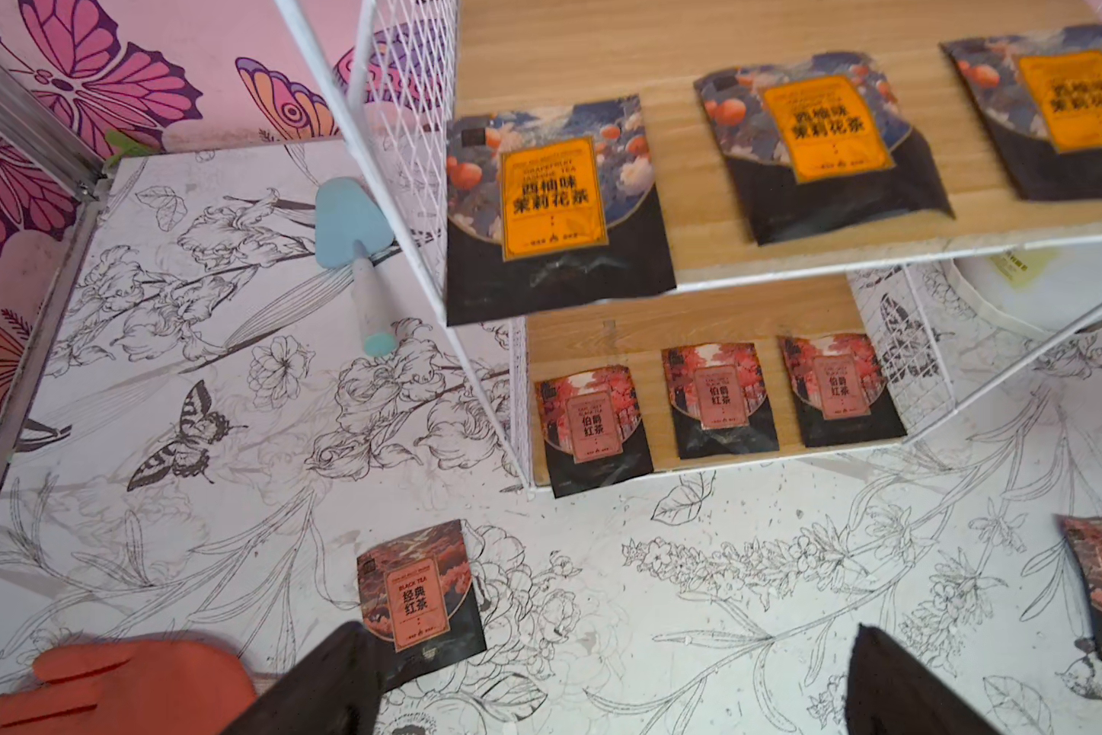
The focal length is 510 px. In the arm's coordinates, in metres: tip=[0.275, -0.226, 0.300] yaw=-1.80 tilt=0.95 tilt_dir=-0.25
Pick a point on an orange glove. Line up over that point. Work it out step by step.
Orange glove: pixel (104, 714)
Where the gripper would land: (601, 647)
Offset right in the image ≈ -0.314 m
Offset up in the image ≈ -0.035 m
Image right, in the arm's axes = (cos(yaw), sin(yaw)) = (cos(-1.80), sin(-1.80)) = (-0.227, -0.974)
Image up, in the arm's axes = (-sin(yaw), cos(yaw)) = (0.974, -0.227)
Move = offset right · image right + offset up · image up = -0.314 · (-0.227, -0.974) + (-0.035) · (0.974, -0.227) = (0.037, 0.314) m
New position = tip + move = (0.275, -0.226) + (0.037, 0.314) = (0.312, 0.088) m
Length of the move = √(0.037² + 0.314²) = 0.316 m
Lined up already (within 0.02 m)? 0.316 ≥ 0.02, so no
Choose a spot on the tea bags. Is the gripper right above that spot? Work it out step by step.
Tea bags: pixel (824, 137)
Where the gripper would land: (601, 647)
Offset right in the image ≈ 0.083 m
Offset up in the image ≈ 0.165 m
Image right, in the arm's axes = (cos(yaw), sin(yaw)) = (cos(-1.80), sin(-1.80)) = (-0.227, -0.974)
Image up, in the arm's axes = (-sin(yaw), cos(yaw)) = (0.974, -0.227)
Move = offset right · image right + offset up · image up = 0.083 · (-0.227, -0.974) + 0.165 · (0.974, -0.227) = (0.142, -0.118) m
New position = tip + move = (0.275, -0.226) + (0.142, -0.118) = (0.417, -0.344) m
Length of the move = √(0.142² + (-0.118)²) = 0.185 m
Lined up (within 0.02 m)? 0.185 ≥ 0.02, so no
